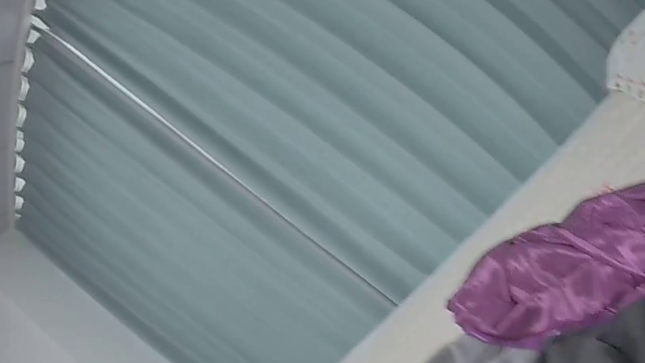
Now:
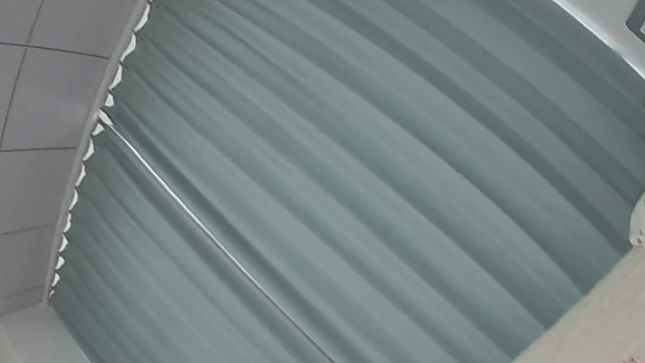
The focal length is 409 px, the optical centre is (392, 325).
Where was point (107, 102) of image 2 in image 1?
[38, 6]
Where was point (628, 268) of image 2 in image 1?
[606, 113]
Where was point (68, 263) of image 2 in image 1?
[28, 182]
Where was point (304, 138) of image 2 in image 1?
[252, 4]
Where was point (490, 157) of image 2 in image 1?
[455, 5]
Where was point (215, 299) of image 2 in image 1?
[181, 189]
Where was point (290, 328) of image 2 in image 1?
[261, 207]
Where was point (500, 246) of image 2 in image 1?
[472, 99]
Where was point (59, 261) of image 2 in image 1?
[18, 182]
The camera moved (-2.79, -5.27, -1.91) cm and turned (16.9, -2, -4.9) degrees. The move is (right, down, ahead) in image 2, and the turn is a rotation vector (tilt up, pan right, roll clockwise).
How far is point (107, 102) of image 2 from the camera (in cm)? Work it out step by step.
In image 1: (38, 6)
Lens distortion: too large to triangulate
Depth by eye ≈ 191.5 cm
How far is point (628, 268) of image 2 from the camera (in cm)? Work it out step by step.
In image 1: (606, 113)
Lens distortion: too large to triangulate
Depth by eye ≈ 99.3 cm
